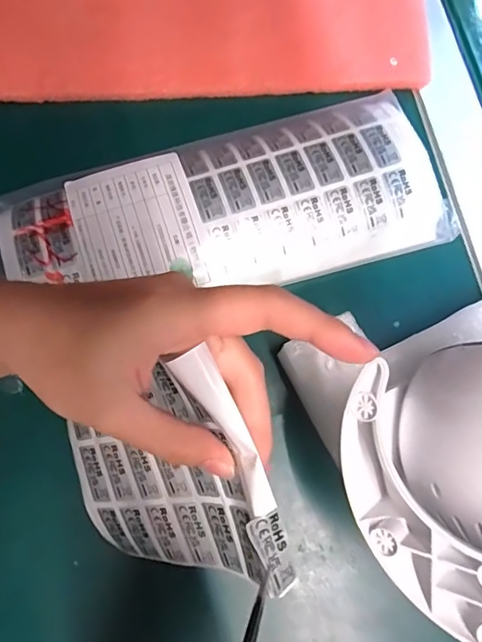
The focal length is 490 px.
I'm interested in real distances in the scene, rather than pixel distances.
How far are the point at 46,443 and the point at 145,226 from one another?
15.2 centimetres

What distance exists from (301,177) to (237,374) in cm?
16.1

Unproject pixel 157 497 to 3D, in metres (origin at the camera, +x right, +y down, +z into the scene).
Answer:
(-0.042, 0.088, 0.239)

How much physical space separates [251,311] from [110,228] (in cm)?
15.2

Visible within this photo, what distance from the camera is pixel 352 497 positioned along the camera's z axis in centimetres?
21.6

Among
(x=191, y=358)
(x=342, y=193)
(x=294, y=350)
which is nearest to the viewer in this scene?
(x=191, y=358)

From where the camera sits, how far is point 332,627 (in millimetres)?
281

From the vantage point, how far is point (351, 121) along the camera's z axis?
1.069 feet

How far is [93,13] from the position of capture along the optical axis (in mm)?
360

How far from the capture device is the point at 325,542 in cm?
28.8

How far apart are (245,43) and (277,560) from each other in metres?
0.34

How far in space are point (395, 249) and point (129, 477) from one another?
0.705 feet

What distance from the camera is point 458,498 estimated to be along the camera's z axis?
209mm

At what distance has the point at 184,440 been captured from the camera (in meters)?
0.19

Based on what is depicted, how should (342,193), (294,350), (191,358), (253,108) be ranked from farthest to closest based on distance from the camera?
(253,108), (342,193), (294,350), (191,358)

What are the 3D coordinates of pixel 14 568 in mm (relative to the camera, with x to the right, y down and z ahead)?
(-139, 151, 286)

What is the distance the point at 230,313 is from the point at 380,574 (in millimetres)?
199

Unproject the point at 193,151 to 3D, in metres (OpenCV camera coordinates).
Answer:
(-0.033, -0.114, 0.323)

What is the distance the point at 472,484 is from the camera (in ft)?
0.67

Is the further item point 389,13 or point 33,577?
point 389,13

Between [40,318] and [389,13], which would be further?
[389,13]

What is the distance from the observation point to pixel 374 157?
31.2cm
